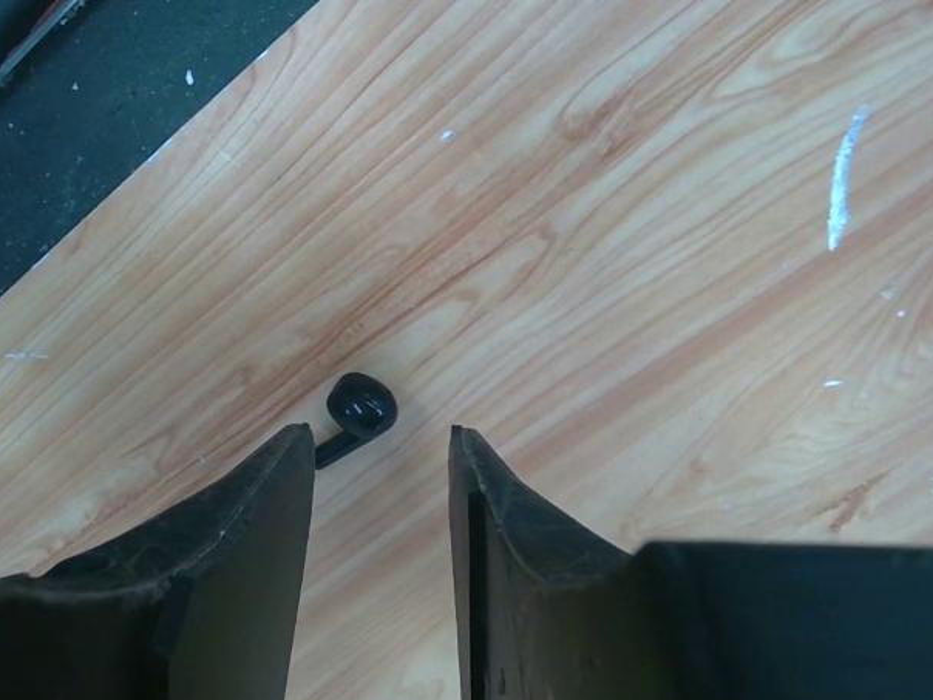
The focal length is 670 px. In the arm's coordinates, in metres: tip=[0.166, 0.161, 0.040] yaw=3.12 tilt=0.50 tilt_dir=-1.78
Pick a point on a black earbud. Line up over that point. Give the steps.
Black earbud: pixel (363, 405)
Spot straight below the gripper: (368, 405)
Offset right in the picture ≈ -0.001 m
Offset up in the picture ≈ 0.000 m
Picture right, in the arm's axes = (cos(yaw), sin(yaw)) = (cos(3.12), sin(3.12)) = (-1.000, 0.022)
Picture up, in the arm's axes = (-sin(yaw), cos(yaw)) = (-0.022, -1.000)
Move = offset right × picture right + offset up × picture up = -0.001 × (-1.000, 0.022) + 0.000 × (-0.022, -1.000) = (0.001, 0.000) m
Target = tip + move = (0.166, 0.161) + (0.001, 0.000) = (0.167, 0.161) m
Distance to move = √(0.001² + 0.000²) = 0.001 m
Lined up to begin with (within 0.02 m)? 0.001 < 0.02, so yes
